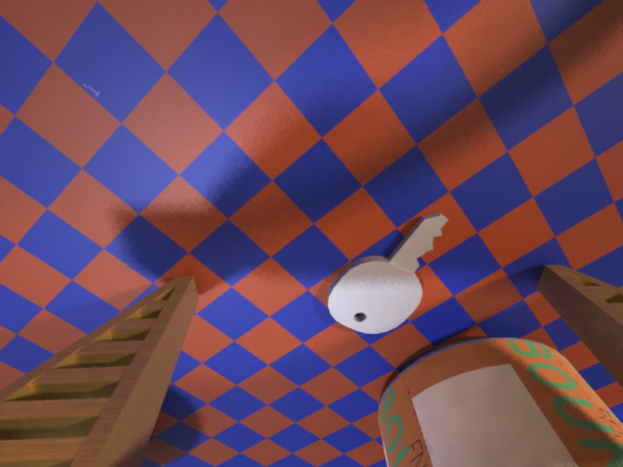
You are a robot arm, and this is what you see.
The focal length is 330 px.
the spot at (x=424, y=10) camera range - 0.07m
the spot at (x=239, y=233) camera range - 0.09m
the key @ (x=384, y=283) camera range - 0.10m
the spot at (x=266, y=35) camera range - 0.07m
